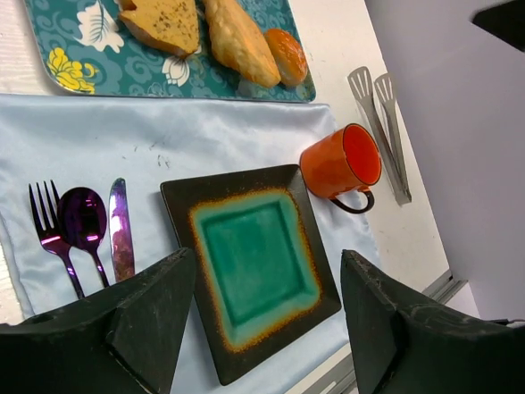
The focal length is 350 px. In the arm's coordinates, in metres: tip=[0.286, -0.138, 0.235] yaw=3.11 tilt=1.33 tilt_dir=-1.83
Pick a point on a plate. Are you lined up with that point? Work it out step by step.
Plate: pixel (264, 289)
Going straight down, the gripper lands at: (104, 301)
Gap right in the image ≈ 0.172 m
Gap up in the image ≈ 0.028 m
Image right, in the arm's axes = (cos(yaw), sin(yaw)) = (cos(3.11), sin(3.11)) = (-1.000, 0.032)
Image up, in the arm's axes = (-sin(yaw), cos(yaw)) = (-0.032, -1.000)
Move = gap right * image right + gap up * image up = 0.172 * (-1.000, 0.032) + 0.028 * (-0.032, -1.000) = (-0.173, -0.022) m
Goal = tip + move = (0.286, -0.138) + (-0.173, -0.022) = (0.113, -0.160) m
Distance to move = sqrt((-0.173)^2 + (-0.022)^2) = 0.174 m
Lined up (within 0.02 m)? 0.174 >= 0.02, so no
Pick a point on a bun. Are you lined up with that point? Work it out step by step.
Bun: pixel (287, 49)
Going straight down, the gripper lands at: (104, 301)
Gap right in the image ≈ 0.164 m
Gap up in the image ≈ 0.355 m
Image right, in the arm's axes = (cos(yaw), sin(yaw)) = (cos(3.11), sin(3.11)) = (-1.000, 0.032)
Image up, in the arm's axes = (-sin(yaw), cos(yaw)) = (-0.032, -1.000)
Move = gap right * image right + gap up * image up = 0.164 * (-1.000, 0.032) + 0.355 * (-0.032, -1.000) = (-0.175, -0.350) m
Goal = tip + move = (0.286, -0.138) + (-0.175, -0.350) = (0.111, -0.488) m
Distance to move = sqrt((-0.175)^2 + (-0.350)^2) = 0.391 m
Lined up (within 0.02 m)? 0.391 >= 0.02, so no
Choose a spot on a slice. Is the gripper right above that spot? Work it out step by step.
Slice: pixel (163, 24)
Going straight down, the gripper lands at: (104, 301)
Gap right in the image ≈ -0.002 m
Gap up in the image ≈ 0.288 m
Image right, in the arm's axes = (cos(yaw), sin(yaw)) = (cos(3.11), sin(3.11)) = (-1.000, 0.032)
Image up, in the arm's axes = (-sin(yaw), cos(yaw)) = (-0.032, -1.000)
Move = gap right * image right + gap up * image up = -0.002 * (-1.000, 0.032) + 0.288 * (-0.032, -1.000) = (-0.007, -0.288) m
Goal = tip + move = (0.286, -0.138) + (-0.007, -0.288) = (0.279, -0.426) m
Distance to move = sqrt((-0.007)^2 + (-0.288)^2) = 0.288 m
Lined up (within 0.02 m)? 0.288 >= 0.02, so no
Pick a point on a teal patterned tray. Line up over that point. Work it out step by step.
Teal patterned tray: pixel (90, 54)
Going straight down, the gripper lands at: (104, 301)
Gap right in the image ≈ -0.057 m
Gap up in the image ≈ 0.230 m
Image right, in the arm's axes = (cos(yaw), sin(yaw)) = (cos(3.11), sin(3.11)) = (-1.000, 0.032)
Image up, in the arm's axes = (-sin(yaw), cos(yaw)) = (-0.032, -1.000)
Move = gap right * image right + gap up * image up = -0.057 * (-1.000, 0.032) + 0.230 * (-0.032, -1.000) = (0.050, -0.232) m
Goal = tip + move = (0.286, -0.138) + (0.050, -0.232) = (0.336, -0.370) m
Distance to move = sqrt(0.050^2 + (-0.232)^2) = 0.237 m
Already lined up (within 0.02 m)? 0.237 >= 0.02, so no
